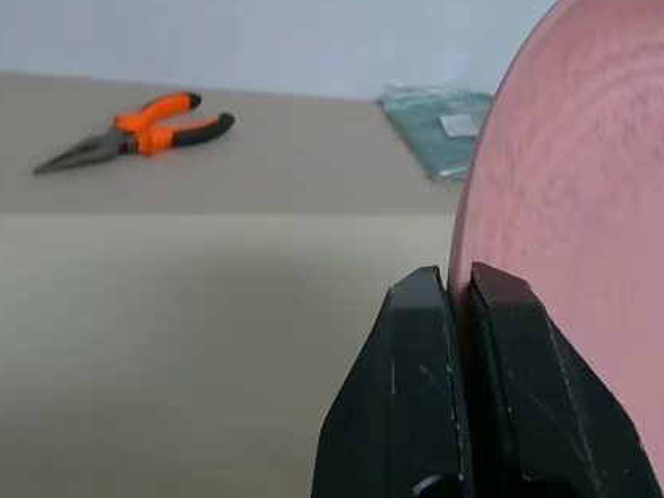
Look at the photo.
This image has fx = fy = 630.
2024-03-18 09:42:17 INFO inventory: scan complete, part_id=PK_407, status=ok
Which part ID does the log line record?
The log line records the part ID PK_407.
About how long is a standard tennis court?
About 24 metres (78 feet)
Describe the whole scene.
A dark gripper at the bottom of the view holds the edge of a round pink object that looks like a plate. Behind it, a pair of orange-and-black pliers and a green item in clear plastic wrapping lie on a beige-grey surface. A pale wall is at the back.
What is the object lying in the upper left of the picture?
It is a pair of long-nose pliers with orange and black handles.
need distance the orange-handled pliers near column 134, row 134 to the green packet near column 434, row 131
0.267 m.
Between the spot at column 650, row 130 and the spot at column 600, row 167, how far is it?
0.022 m.
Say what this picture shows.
A black gripper holds a pink, plate-like object in front of a pale surface with pliers and a green packet on it.
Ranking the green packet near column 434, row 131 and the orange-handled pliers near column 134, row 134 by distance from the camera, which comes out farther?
The green packet.
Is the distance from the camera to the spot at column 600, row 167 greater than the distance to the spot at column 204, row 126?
No.
